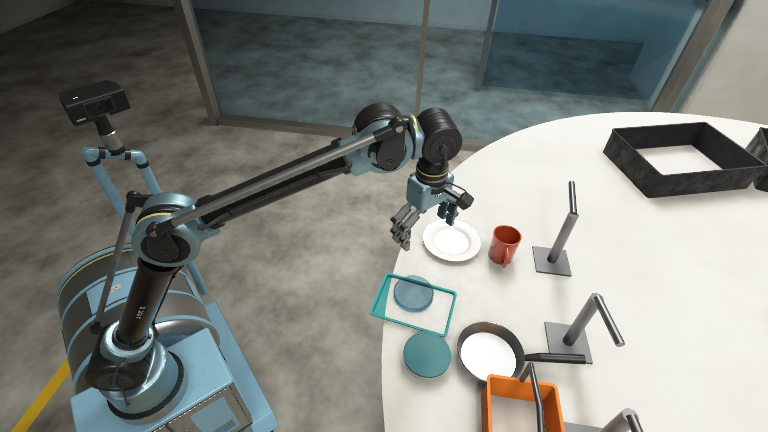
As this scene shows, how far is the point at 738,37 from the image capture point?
280.8 cm

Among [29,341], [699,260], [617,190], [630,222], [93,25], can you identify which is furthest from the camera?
[93,25]

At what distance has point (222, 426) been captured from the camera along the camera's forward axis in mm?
1324

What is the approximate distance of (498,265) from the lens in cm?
119.4

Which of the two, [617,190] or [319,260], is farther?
[319,260]

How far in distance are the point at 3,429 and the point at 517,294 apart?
2.104 meters

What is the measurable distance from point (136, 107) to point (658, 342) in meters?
4.039

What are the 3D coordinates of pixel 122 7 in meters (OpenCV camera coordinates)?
(-3.562, -2.840, 5.473)

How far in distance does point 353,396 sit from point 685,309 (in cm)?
129.4

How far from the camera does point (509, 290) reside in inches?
44.45

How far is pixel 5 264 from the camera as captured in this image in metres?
2.255

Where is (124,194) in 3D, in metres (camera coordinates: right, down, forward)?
(-1.749, -0.145, 2.708)

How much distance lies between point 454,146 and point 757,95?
144.56 inches

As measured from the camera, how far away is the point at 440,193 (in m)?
0.801

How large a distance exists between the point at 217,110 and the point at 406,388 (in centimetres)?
307.2

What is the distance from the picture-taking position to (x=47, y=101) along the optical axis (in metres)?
3.582

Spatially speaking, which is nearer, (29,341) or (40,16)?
(29,341)

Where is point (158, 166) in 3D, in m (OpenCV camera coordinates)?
(-1.650, -0.362, 2.940)

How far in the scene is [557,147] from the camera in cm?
166.0

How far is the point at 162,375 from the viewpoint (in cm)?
107.3

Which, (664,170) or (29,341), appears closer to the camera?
(664,170)

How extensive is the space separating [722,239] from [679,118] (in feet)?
2.693

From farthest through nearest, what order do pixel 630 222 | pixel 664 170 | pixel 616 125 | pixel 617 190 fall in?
pixel 616 125, pixel 664 170, pixel 617 190, pixel 630 222
